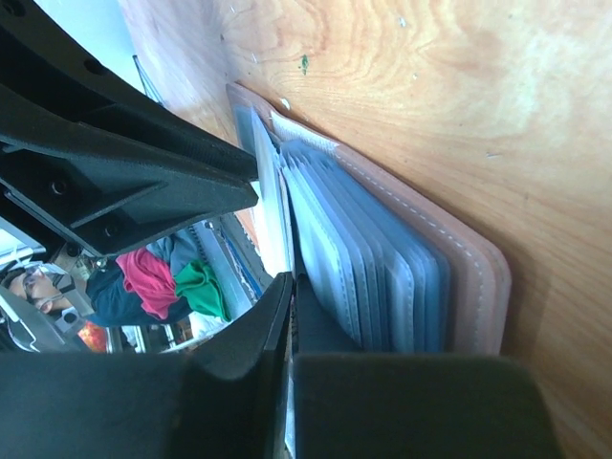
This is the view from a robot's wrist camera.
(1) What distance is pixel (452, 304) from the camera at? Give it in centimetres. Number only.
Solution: 7.8
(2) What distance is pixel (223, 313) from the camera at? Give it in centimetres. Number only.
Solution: 82.6
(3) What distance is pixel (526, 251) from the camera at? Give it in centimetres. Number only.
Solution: 6.4
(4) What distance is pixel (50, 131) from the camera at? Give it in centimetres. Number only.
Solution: 14.7
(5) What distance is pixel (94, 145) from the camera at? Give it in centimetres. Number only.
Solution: 15.2
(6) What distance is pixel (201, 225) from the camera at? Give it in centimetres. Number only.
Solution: 66.5
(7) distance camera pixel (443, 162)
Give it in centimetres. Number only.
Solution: 7.5
